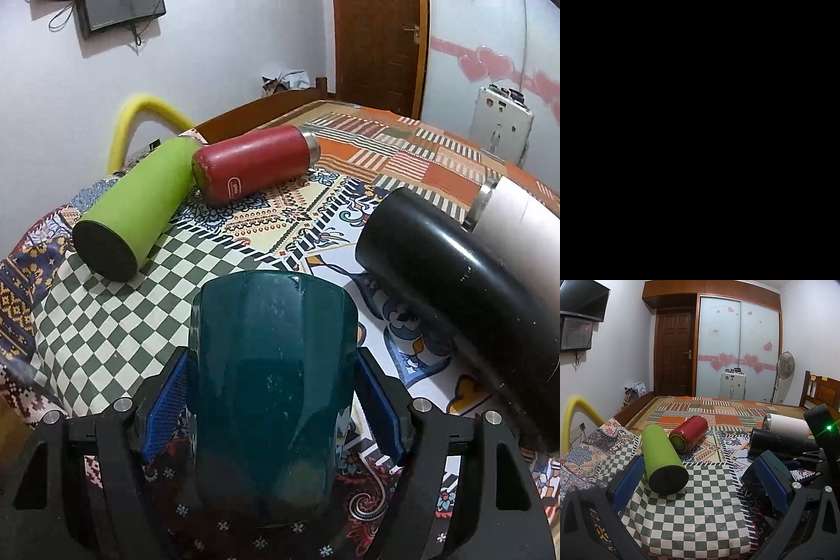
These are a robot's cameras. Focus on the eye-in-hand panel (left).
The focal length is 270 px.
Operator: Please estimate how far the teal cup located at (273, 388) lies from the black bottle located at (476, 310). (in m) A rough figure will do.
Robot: approx. 0.11 metres
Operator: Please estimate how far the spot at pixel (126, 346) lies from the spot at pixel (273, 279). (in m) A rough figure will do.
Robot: approx. 0.13 metres
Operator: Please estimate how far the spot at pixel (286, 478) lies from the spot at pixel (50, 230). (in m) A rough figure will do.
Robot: approx. 0.52 metres
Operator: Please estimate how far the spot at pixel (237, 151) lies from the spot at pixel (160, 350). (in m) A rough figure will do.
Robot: approx. 0.18 metres
